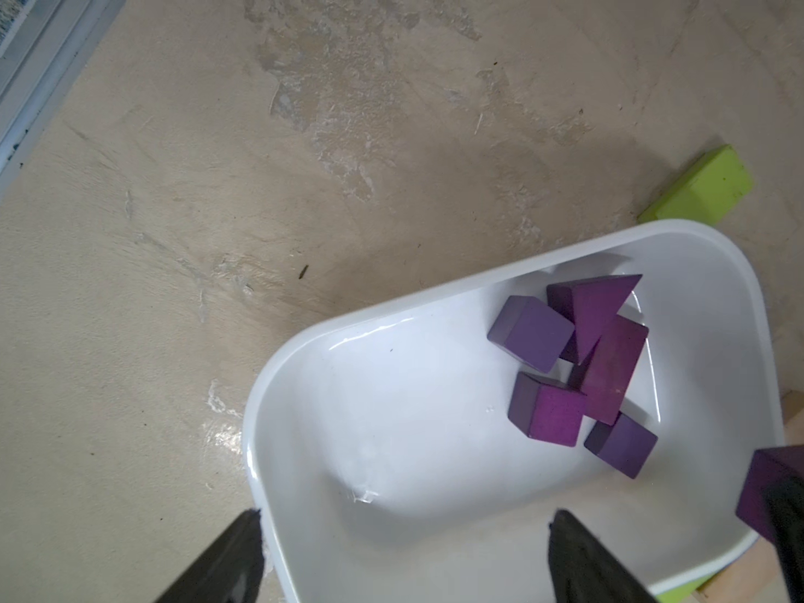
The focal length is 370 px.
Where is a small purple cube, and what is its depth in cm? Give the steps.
Position in the image: (547, 406)
Edge pixels: (539, 439), (554, 379)
Size in the image = sqrt((554 - 539)^2 + (439 - 379)^2) = 62 px
Real size ≈ 3.2 cm
Depth = focal length * real size / size in the image = 370 * 3.2 / 62 = 19.1 cm
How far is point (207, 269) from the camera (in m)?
0.21
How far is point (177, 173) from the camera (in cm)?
20.3
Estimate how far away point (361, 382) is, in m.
0.22
